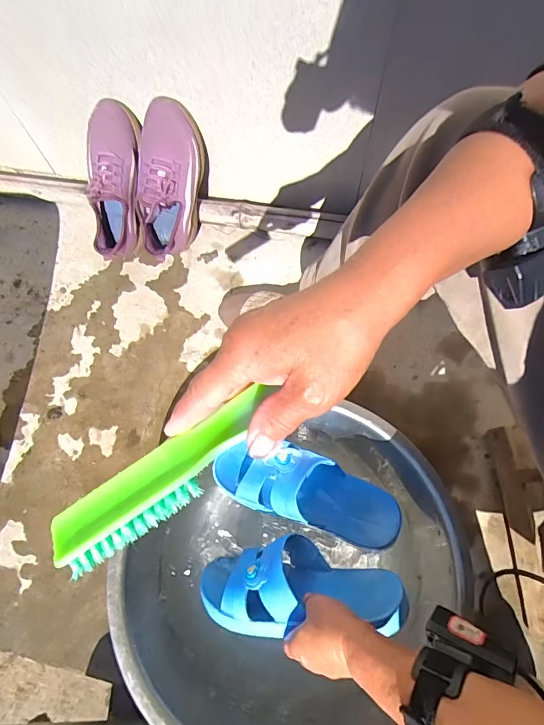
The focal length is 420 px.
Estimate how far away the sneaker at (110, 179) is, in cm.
68.6
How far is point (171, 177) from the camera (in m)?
0.632
